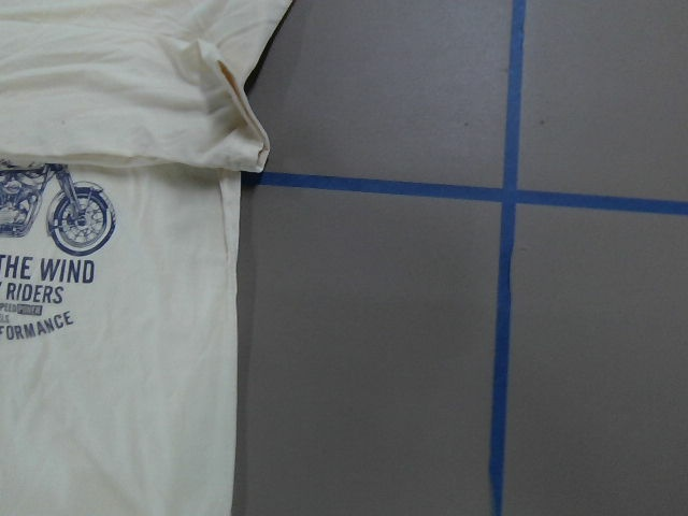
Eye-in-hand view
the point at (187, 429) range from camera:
346 mm.
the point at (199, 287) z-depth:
359 mm.
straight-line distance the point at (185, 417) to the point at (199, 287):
91 mm.
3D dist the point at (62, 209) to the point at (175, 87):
124 mm.
